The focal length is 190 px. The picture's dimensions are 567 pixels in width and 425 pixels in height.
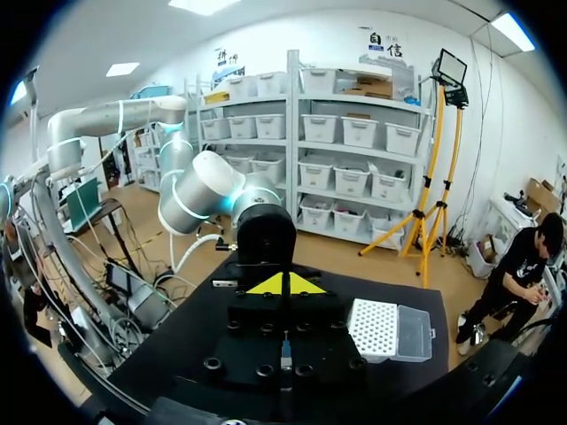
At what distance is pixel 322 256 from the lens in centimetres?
167.1

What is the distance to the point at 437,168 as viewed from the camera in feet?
4.74

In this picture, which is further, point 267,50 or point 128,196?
point 128,196

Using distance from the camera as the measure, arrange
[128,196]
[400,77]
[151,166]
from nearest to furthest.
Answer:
[400,77] → [151,166] → [128,196]

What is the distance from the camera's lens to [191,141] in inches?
81.55

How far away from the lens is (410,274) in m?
1.35

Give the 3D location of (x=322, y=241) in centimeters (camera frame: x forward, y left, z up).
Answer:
(185.8, -36.4, -35.0)

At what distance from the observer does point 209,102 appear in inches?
70.00

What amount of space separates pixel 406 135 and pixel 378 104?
31.9cm

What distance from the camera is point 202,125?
1.89m

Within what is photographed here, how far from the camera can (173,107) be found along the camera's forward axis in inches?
17.50

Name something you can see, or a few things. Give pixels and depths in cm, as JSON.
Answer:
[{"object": "tip box", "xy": [381, 328], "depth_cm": 27.5}]

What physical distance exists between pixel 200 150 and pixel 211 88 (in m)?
0.98

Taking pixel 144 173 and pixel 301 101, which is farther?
pixel 144 173

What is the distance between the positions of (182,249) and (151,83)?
12.118ft

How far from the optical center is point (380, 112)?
1.50 meters

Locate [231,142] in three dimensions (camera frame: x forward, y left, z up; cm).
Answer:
(177.8, 56.6, 66.1)

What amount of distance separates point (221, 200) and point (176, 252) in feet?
5.69
